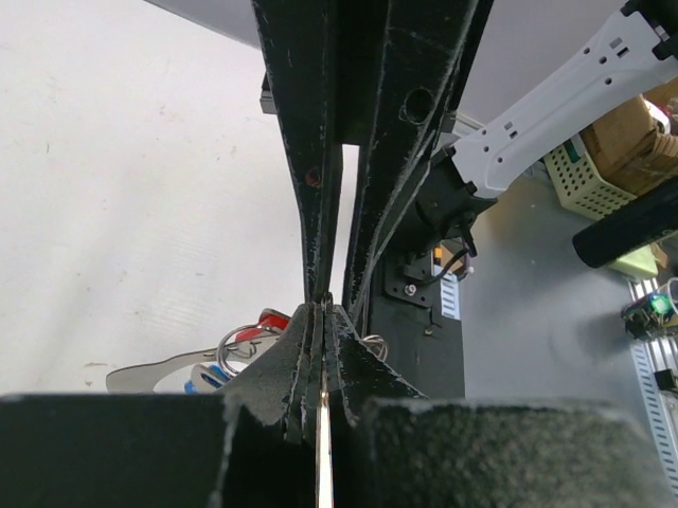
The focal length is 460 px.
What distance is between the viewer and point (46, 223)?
41.8cm

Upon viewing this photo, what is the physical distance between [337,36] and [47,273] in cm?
38.4

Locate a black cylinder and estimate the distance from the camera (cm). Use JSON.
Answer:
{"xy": [654, 218], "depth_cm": 68.8}

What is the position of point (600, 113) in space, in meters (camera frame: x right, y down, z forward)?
(0.232, -0.125, 0.412)

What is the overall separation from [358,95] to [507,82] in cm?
71.0

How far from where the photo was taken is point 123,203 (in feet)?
1.512

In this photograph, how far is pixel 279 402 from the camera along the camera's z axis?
71 mm

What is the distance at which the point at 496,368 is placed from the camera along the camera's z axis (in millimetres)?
584

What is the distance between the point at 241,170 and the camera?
0.546m

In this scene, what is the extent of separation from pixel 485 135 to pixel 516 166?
0.043m

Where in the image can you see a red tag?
(273, 320)

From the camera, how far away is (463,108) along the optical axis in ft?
2.646

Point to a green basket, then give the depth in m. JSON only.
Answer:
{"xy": [590, 179], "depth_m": 0.767}

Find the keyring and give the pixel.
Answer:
(144, 372)

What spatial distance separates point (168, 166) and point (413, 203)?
0.285m

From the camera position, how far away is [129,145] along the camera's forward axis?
0.496 metres

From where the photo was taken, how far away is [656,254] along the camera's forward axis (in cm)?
83.3

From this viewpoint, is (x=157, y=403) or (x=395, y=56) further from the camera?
(x=395, y=56)

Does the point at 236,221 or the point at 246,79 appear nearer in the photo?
the point at 236,221

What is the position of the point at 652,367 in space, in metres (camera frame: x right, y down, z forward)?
(0.497, 0.181, 0.733)

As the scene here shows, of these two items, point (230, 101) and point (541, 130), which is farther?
point (230, 101)
